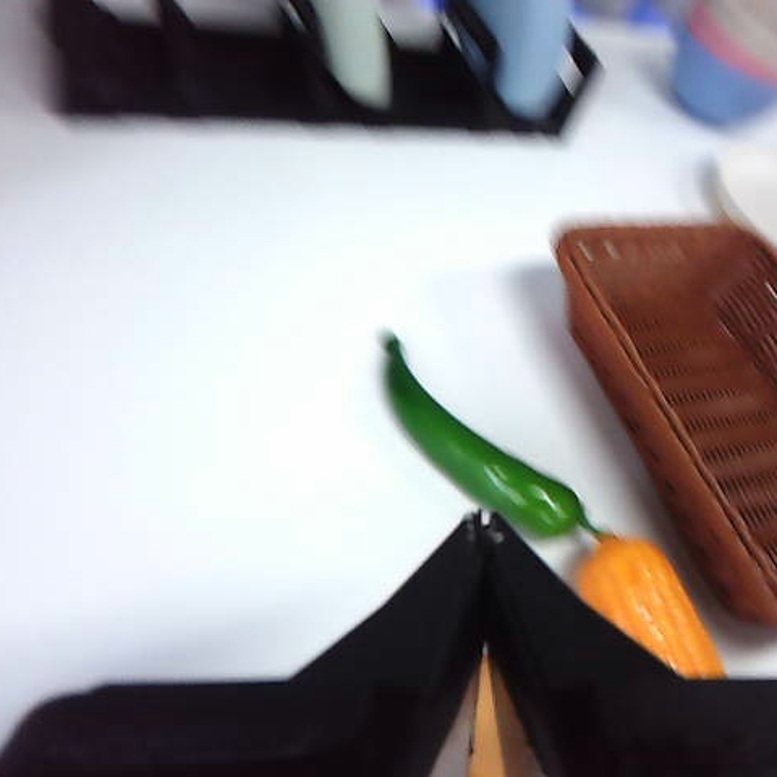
The arm's lateral step to align the jaws with the corn is 7.5 cm to the right.
Projected onto the approach axis, the distance from the fingertips to the cucumber comes to 24.0 cm.
The side-to-side move that centers the gripper on the cucumber is 0.5 cm to the left.
In image space, the end effector points at the corn after moving down.
The corn lies ahead of the gripper tips, along the gripper axis, by 16.4 cm.
